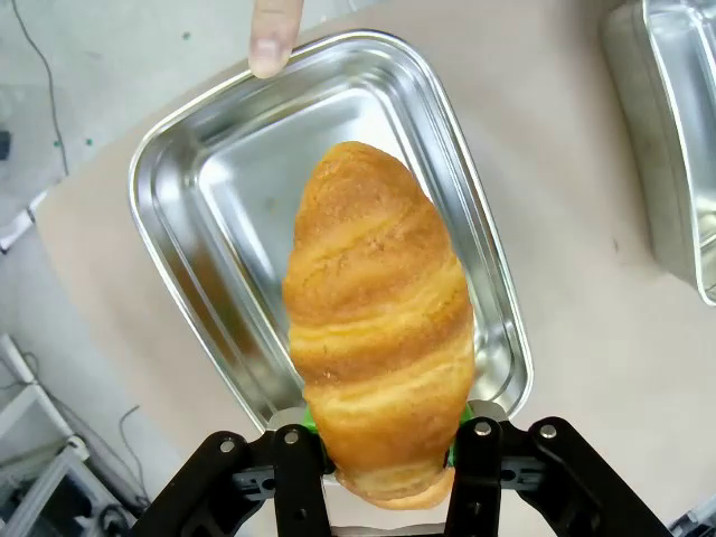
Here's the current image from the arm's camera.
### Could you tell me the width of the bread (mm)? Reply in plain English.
51 mm

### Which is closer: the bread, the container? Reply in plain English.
The nearer one is the bread.

